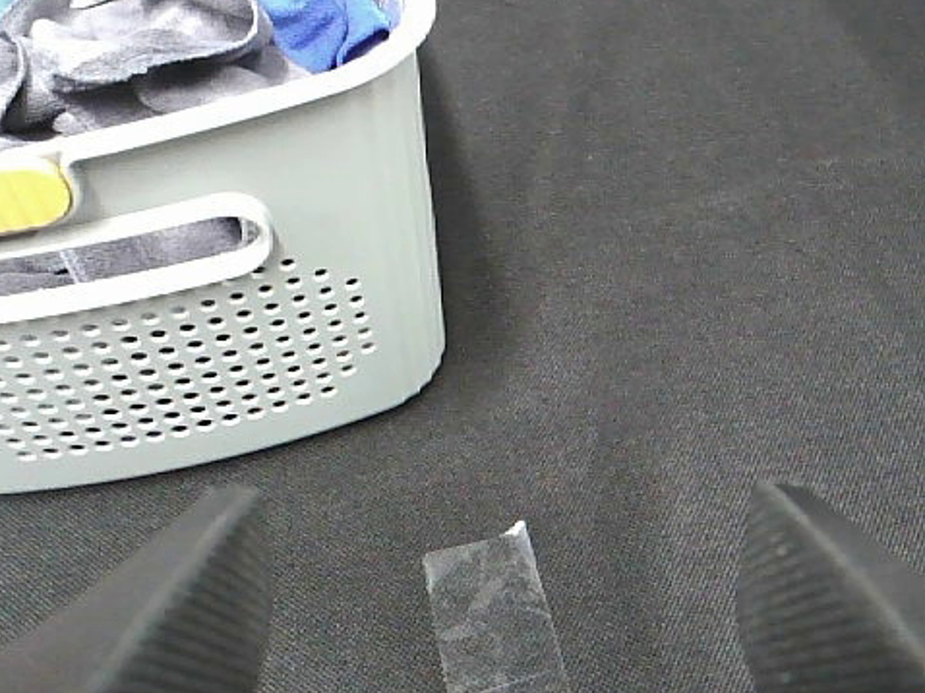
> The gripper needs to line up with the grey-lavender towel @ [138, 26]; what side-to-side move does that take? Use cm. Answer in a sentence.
The lateral shift required before the jaws line up with the grey-lavender towel @ [138, 26] is 17.1cm to the left.
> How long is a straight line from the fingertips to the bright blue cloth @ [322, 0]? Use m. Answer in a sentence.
The bright blue cloth @ [322, 0] lies roughly 0.440m from the fingertips.
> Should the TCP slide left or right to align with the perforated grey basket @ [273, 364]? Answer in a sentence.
In the photo, the perforated grey basket @ [273, 364] is found to the left of the gripper.
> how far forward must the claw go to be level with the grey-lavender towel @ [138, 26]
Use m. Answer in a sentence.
Ignoring sideways offset, the grey-lavender towel @ [138, 26] is ahead of the fingertips along the gripper's pointing direction by 0.384m.
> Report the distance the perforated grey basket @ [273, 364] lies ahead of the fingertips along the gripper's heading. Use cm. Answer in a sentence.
Along the gripper's pointing direction, the perforated grey basket @ [273, 364] lies ahead of the fingertips by 24.5cm.
